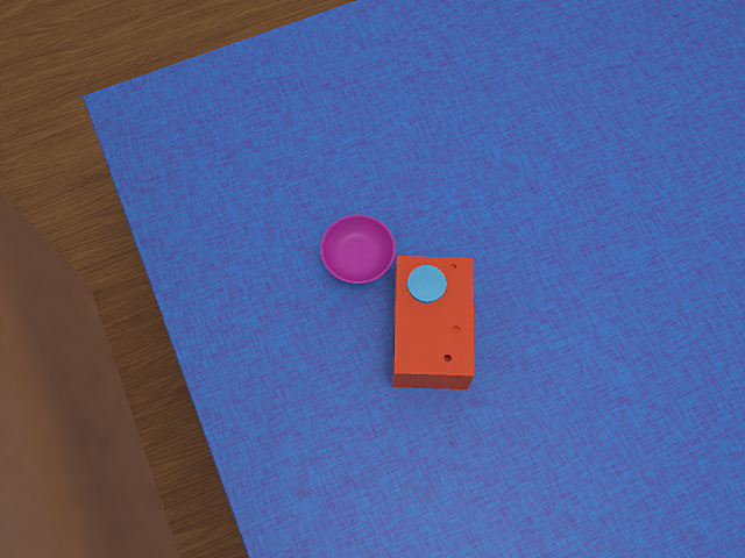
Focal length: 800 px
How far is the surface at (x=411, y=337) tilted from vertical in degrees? 90
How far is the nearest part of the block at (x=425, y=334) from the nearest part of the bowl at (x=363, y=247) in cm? 0.8
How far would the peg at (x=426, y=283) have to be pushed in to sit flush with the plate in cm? 0.7
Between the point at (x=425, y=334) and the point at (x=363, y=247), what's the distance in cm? 17.7
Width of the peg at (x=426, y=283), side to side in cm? 4.8
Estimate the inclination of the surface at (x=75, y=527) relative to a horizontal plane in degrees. 90
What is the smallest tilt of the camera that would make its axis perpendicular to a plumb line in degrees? 69
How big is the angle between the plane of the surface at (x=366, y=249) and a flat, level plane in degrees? 0
